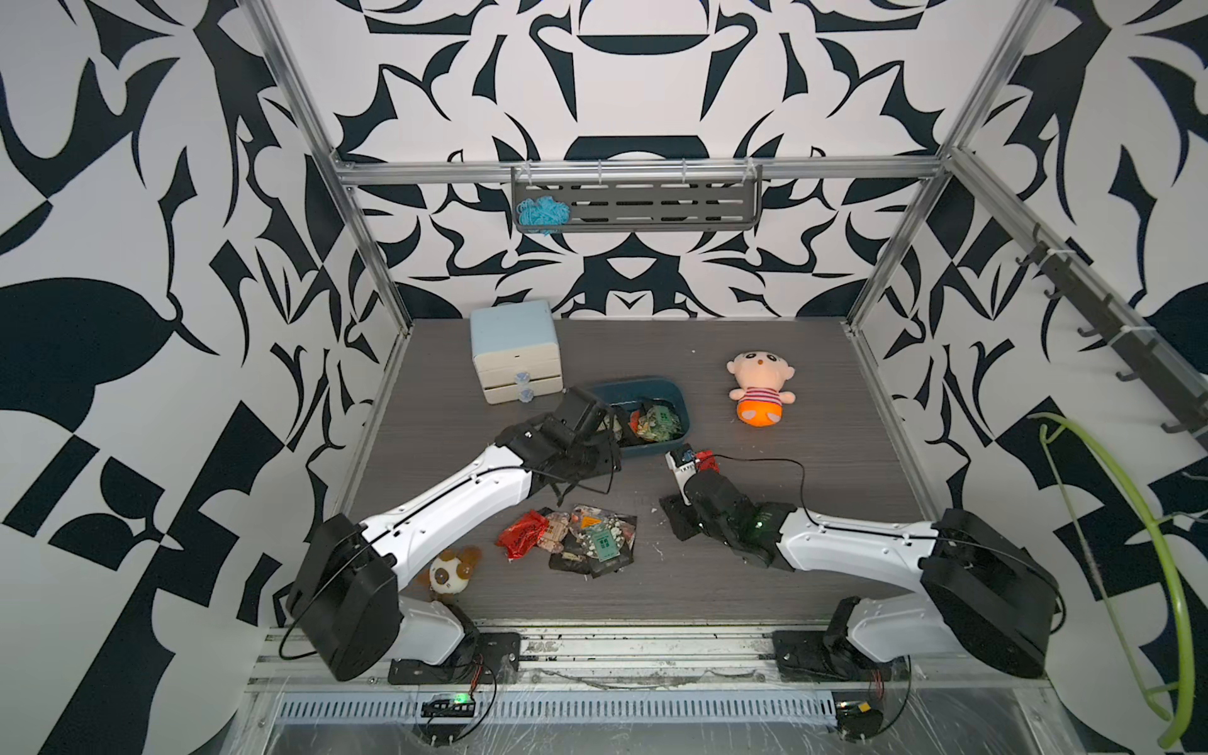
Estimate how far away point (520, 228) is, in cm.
92.4
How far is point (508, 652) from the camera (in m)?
0.755
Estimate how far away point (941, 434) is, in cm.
96.0
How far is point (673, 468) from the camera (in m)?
0.791
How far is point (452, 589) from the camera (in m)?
0.794
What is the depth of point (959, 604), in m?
0.424
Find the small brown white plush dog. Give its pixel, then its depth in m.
(447, 575), 0.803 m
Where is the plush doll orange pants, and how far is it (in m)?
(762, 375), 1.023 m
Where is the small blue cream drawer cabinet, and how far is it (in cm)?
(514, 345), 96.7 cm
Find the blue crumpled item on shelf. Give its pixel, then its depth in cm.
(543, 212), 92.0 cm
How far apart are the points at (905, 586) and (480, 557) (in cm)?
65.9
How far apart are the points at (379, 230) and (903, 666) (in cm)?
127.2
